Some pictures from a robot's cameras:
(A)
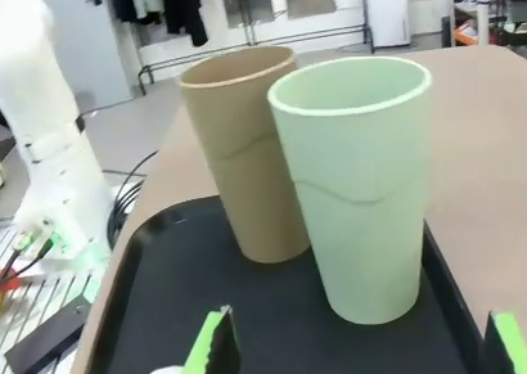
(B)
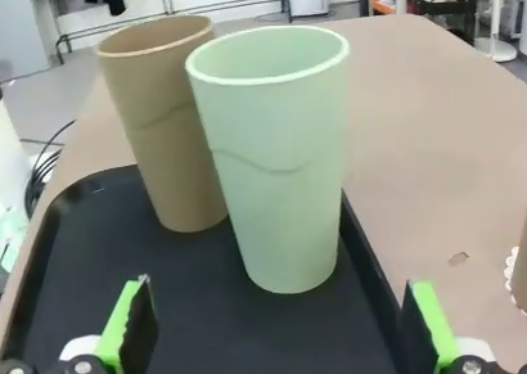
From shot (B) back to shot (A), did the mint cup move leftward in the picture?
No
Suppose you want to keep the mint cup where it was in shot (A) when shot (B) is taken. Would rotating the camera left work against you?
No
